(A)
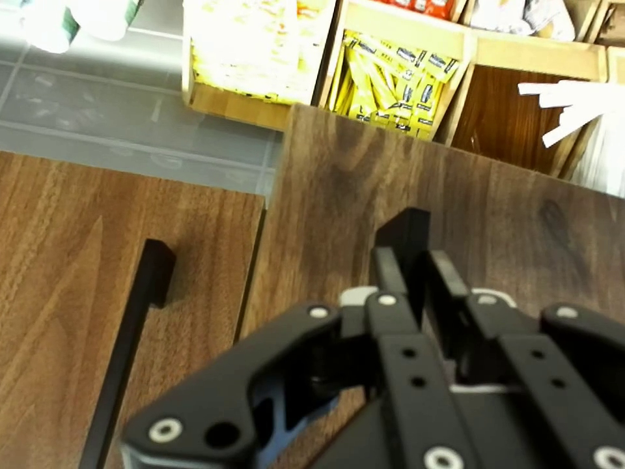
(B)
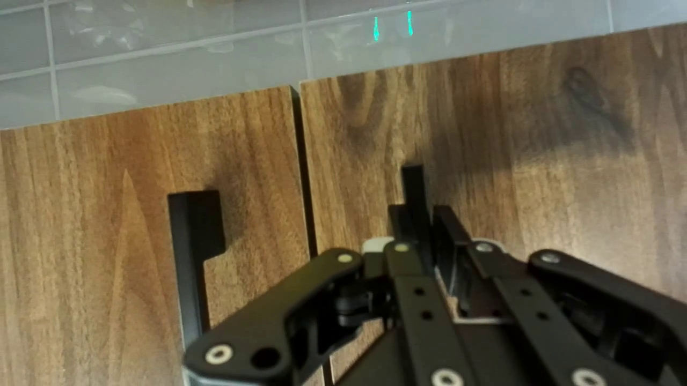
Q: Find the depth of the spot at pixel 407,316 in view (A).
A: 11.9 cm
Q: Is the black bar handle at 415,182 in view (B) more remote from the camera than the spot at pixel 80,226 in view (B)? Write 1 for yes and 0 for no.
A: 0
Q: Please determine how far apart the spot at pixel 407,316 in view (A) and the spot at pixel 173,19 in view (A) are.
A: 83.5 cm
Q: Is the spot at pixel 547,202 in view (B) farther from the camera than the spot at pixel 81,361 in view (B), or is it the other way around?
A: The spot at pixel 81,361 in view (B)
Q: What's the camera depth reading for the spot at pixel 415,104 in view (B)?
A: 18.3 cm
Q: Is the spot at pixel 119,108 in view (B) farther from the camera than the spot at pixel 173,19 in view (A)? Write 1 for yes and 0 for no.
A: 0
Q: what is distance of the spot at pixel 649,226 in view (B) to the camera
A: 16.6 cm
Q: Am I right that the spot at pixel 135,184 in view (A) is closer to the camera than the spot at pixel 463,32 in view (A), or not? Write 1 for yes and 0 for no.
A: 1
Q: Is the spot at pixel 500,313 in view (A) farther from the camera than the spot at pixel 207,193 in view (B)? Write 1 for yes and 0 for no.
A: 0
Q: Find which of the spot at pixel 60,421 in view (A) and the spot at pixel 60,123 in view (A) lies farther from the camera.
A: The spot at pixel 60,123 in view (A)
